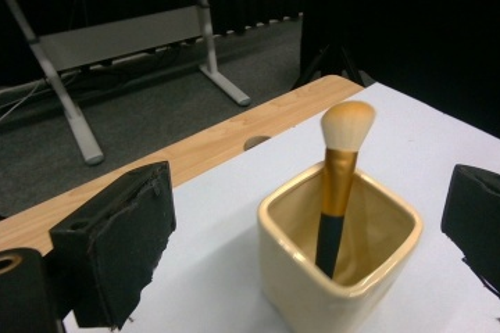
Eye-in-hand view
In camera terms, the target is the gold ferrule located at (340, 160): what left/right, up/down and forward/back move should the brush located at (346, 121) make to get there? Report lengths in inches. Left 0.1 inches, down 1.0 inches, forward 0.3 inches.
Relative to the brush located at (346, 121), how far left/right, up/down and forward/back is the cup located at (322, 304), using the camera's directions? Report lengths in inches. Left 0.7 inches, down 4.1 inches, back 1.0 inches.
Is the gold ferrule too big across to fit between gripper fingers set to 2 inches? No.
